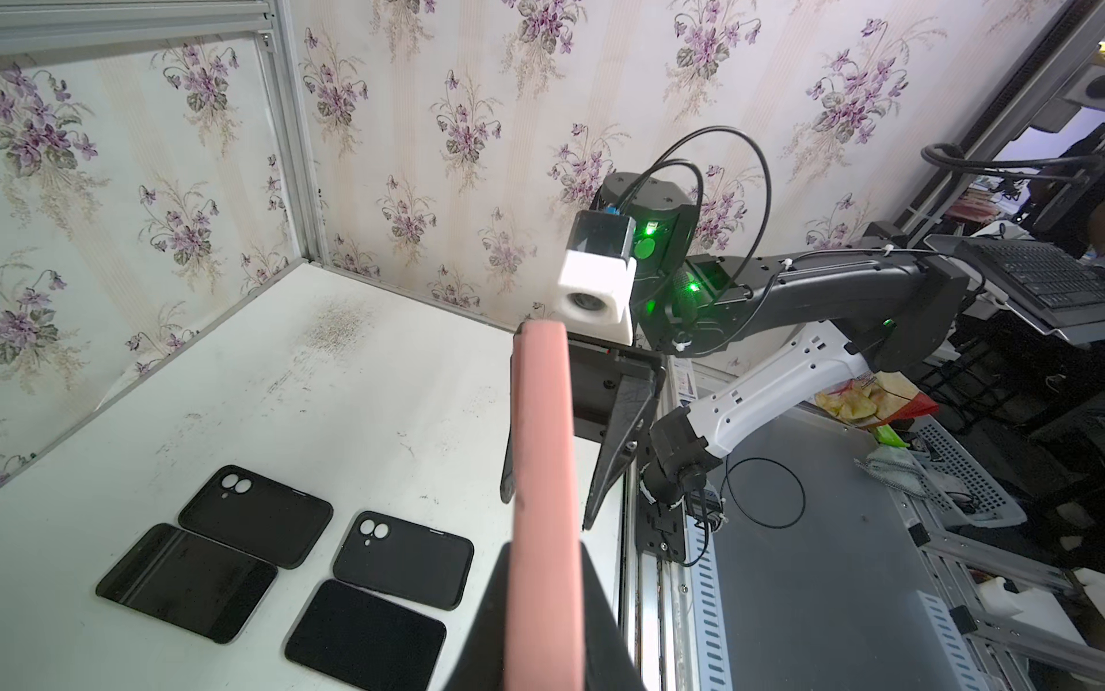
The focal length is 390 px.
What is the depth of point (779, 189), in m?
0.627
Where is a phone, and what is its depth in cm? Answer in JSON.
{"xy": [182, 579], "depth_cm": 40.1}
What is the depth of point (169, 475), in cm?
47.3
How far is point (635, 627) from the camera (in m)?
0.475
